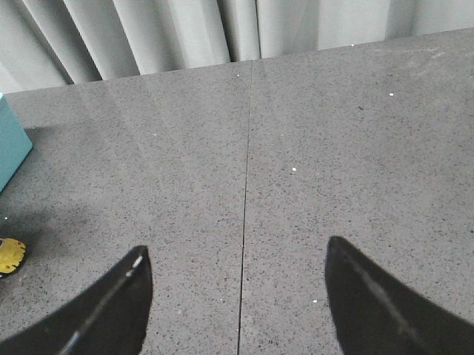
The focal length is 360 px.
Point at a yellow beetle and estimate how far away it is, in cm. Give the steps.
Pixel: (12, 249)
Edge pixels: (12, 239), (12, 271)
Span in pixels = 271 − 239 = 32 px
Physical span ≈ 3.9 cm
Depth = focal length × physical span / span in pixels = 360 × 3.9 / 32 = 43.9 cm
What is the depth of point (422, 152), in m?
0.459
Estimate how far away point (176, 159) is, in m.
0.535
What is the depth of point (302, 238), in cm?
40.3
